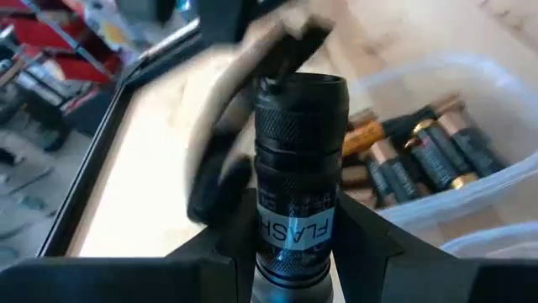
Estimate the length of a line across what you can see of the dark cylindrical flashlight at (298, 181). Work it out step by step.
Actual span ≈ 2.3 cm
Endpoints: (258, 181), (339, 181)
Span in pixels = 339 - 258 = 81 px
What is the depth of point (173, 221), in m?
0.27
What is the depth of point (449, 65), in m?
0.22
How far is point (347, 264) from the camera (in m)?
0.08
